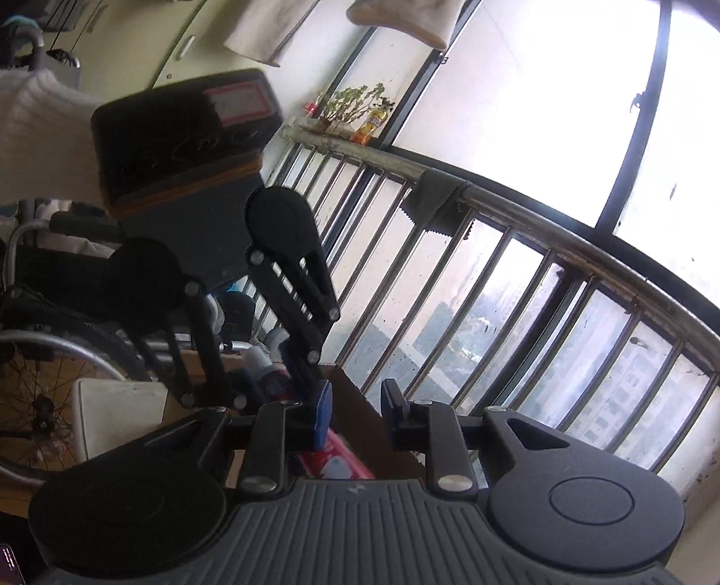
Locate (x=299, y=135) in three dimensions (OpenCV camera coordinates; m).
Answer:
(-0.283, -0.797, 1.371)

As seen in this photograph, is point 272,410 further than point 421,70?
No

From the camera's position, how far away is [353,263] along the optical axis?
1089mm

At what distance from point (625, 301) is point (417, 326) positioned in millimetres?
555

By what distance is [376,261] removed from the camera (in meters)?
1.029

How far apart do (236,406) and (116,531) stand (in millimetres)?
148

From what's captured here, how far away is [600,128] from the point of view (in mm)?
694

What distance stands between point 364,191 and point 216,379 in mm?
1052

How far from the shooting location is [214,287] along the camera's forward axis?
172mm

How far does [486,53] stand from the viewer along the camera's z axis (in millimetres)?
975

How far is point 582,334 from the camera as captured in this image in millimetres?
649

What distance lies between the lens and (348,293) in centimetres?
107.6

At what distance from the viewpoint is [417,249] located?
0.952 meters

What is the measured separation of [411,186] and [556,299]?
20.91 inches

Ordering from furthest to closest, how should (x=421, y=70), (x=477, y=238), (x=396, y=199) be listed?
(x=421, y=70) → (x=396, y=199) → (x=477, y=238)

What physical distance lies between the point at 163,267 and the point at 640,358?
0.835 m

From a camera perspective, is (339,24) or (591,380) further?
(339,24)

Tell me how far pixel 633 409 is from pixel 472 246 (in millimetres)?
585

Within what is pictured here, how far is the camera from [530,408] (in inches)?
27.98

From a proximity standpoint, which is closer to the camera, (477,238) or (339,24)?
(477,238)

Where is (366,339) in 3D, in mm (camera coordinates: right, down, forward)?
(17, 95, 1025)

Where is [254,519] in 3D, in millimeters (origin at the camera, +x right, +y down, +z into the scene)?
(-18, 36, 47)

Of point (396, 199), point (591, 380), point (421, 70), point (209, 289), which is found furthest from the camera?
point (421, 70)
